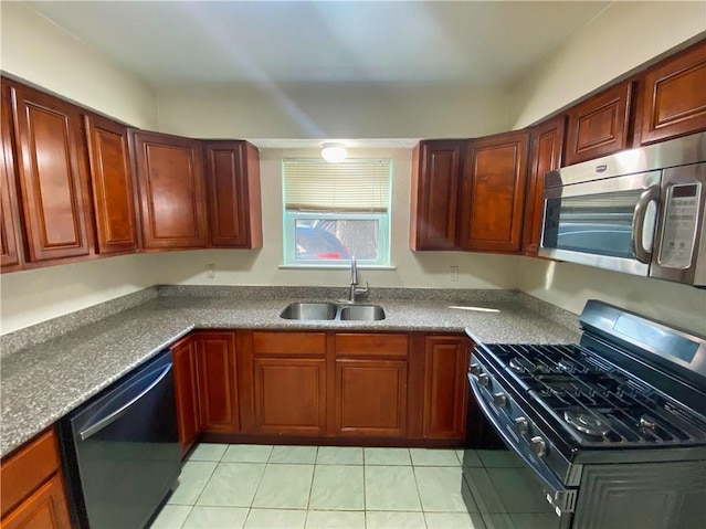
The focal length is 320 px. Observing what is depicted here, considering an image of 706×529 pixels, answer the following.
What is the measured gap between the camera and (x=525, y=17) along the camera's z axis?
4.90 ft

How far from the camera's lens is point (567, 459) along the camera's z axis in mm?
945

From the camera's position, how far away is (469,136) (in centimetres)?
230

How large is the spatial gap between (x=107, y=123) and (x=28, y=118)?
477 millimetres

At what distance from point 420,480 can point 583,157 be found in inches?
78.5

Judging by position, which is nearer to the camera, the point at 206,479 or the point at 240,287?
the point at 206,479

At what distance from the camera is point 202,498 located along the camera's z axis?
1800 mm

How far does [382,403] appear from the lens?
2154 millimetres

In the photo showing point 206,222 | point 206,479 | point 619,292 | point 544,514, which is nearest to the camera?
point 544,514

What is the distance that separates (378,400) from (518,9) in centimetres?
225

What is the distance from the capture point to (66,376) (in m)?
1.35

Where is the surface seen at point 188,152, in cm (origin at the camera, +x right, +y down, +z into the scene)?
(-116, -78, 226)

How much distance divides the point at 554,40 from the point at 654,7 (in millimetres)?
532

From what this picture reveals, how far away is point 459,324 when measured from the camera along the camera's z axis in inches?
81.1

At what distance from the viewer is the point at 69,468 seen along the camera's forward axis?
1180 mm

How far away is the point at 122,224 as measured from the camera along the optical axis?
6.35 ft

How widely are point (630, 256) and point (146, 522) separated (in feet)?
8.05

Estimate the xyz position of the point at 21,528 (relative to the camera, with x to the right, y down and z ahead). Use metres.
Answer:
(-1.04, 0.83, 1.01)

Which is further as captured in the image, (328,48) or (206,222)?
(206,222)

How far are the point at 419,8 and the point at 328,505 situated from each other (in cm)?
252

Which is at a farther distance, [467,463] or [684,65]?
[467,463]

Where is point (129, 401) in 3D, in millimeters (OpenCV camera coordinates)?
(-1007, 618, 1450)

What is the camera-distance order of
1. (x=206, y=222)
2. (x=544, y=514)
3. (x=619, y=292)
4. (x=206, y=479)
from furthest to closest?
1. (x=206, y=222)
2. (x=206, y=479)
3. (x=619, y=292)
4. (x=544, y=514)
